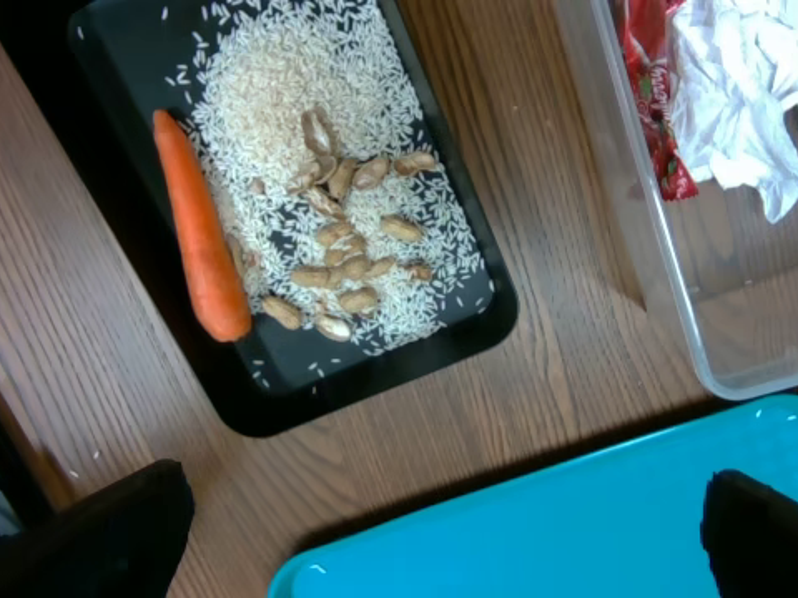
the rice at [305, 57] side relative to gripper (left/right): left
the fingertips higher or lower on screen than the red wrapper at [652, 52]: lower
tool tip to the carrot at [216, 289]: 254 mm
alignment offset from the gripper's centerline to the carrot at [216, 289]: left by 133 mm, down by 58 mm
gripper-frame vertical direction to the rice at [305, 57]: up
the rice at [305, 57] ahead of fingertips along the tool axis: 255 mm
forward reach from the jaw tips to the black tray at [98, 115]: 244 mm
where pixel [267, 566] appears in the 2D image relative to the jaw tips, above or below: below
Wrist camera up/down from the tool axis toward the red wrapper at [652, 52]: up
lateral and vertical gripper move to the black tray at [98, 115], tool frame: left by 197 mm, up by 34 mm
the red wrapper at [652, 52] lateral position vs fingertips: right by 103 mm
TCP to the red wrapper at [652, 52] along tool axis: 229 mm
